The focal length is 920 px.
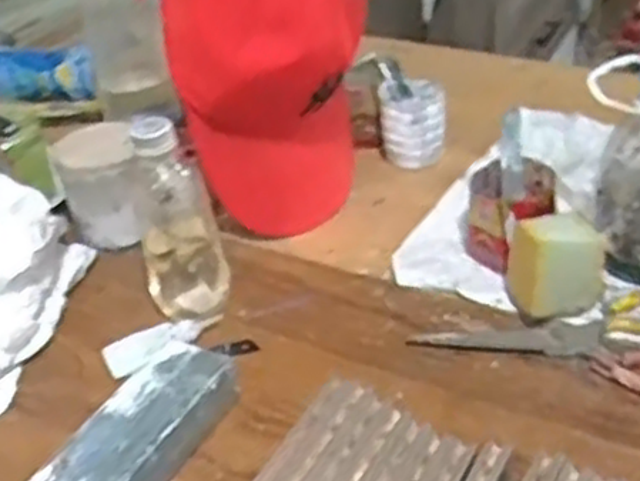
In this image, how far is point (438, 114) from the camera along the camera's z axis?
0.891 metres

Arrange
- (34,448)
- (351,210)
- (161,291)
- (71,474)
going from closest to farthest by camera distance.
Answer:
1. (71,474)
2. (34,448)
3. (161,291)
4. (351,210)

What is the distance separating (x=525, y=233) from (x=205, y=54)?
28.1 centimetres

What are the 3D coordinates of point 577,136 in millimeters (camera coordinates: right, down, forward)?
(269, -109, 949)

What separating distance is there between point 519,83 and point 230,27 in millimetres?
476

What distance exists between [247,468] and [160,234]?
8.11 inches

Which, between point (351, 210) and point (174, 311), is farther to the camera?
point (351, 210)

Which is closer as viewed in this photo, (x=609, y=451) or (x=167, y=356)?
(x=609, y=451)

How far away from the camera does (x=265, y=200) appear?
818 millimetres

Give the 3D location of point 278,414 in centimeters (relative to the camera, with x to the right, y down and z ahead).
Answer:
(-2.9, 12.2, 65.3)

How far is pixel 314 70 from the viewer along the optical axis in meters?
0.729

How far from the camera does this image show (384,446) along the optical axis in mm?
553

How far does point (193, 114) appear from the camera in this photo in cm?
76.4

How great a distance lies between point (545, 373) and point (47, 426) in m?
0.354

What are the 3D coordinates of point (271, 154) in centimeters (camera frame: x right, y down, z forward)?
(-4.1, -7.3, 79.2)

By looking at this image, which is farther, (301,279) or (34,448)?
(301,279)

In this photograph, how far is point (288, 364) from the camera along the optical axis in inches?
27.35

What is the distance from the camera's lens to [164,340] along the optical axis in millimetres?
705

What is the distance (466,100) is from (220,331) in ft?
1.595

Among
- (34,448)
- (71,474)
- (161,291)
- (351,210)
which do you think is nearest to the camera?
(71,474)

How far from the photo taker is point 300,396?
0.663 m

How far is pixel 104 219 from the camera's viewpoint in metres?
0.827

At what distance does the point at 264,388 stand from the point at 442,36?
1.165 meters
